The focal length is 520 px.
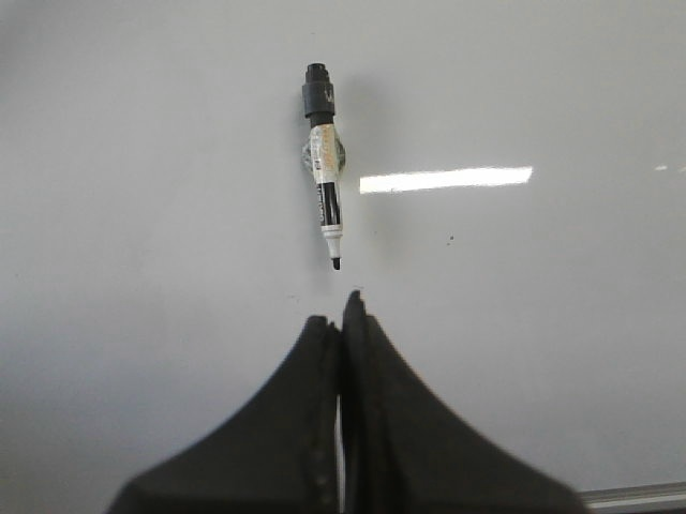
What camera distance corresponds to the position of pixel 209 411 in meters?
0.365

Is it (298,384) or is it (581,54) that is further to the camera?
(581,54)

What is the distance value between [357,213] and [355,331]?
0.874 ft

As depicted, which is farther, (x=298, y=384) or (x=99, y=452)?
(x=99, y=452)

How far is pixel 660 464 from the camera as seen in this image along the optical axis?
373 mm

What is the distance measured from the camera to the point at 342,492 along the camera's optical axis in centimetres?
11.0

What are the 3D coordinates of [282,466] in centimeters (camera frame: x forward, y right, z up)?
(6.0, -0.7, -2.6)

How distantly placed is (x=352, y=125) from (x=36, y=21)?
227 millimetres

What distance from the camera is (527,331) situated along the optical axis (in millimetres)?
371

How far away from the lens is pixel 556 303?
37.2 cm

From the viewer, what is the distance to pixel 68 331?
36.3 cm

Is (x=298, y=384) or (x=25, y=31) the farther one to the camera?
(x=25, y=31)

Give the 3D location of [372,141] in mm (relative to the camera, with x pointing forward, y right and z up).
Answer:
(371, 20, 65)

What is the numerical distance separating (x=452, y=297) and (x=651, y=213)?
15.2 centimetres

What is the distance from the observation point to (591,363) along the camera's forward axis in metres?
0.372

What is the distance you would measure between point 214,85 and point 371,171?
0.409 ft

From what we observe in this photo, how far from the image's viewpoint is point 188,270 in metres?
0.366

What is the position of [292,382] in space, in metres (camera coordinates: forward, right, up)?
(0.087, -0.008, -0.025)

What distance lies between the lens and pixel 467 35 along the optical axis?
0.374 meters

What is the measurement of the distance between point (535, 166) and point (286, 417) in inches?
13.41
